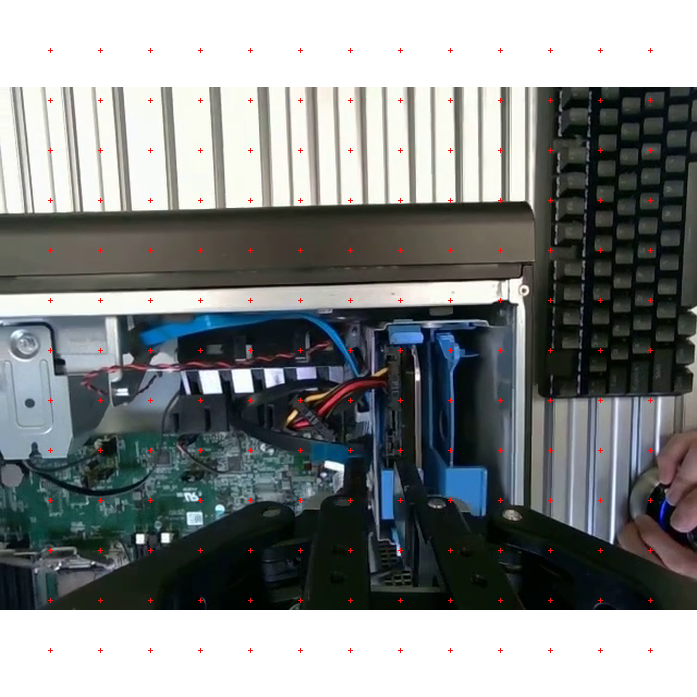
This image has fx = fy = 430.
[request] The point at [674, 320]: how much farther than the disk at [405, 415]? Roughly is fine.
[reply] 13 cm more distance.
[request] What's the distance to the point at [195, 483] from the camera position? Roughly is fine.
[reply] 36 cm, roughly.
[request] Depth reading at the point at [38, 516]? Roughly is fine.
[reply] Roughly 36 cm from the viewpoint.
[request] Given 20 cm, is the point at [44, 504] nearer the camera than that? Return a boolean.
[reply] False
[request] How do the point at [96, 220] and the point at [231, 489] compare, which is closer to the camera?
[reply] That's the point at [96, 220].
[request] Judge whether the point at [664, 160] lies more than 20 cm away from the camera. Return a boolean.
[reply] True
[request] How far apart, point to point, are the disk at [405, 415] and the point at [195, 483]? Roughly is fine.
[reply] About 22 cm, straight-line.
